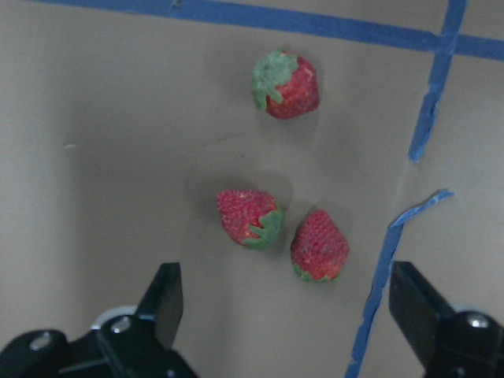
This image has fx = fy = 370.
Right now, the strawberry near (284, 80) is 9 centimeters from the gripper tips.
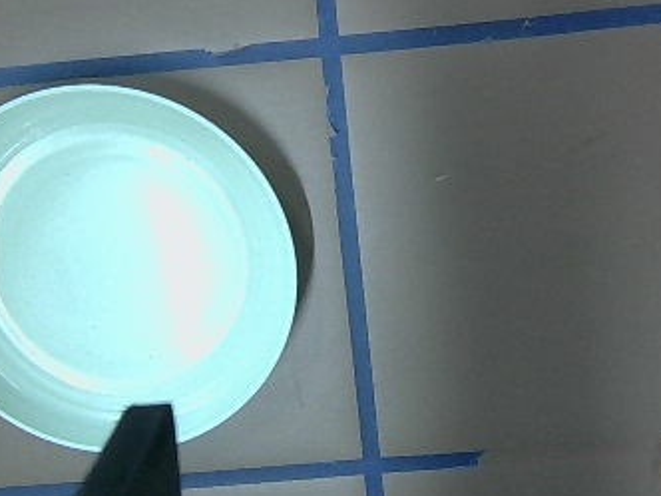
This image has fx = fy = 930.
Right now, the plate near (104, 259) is 37 centimeters from the gripper tips.
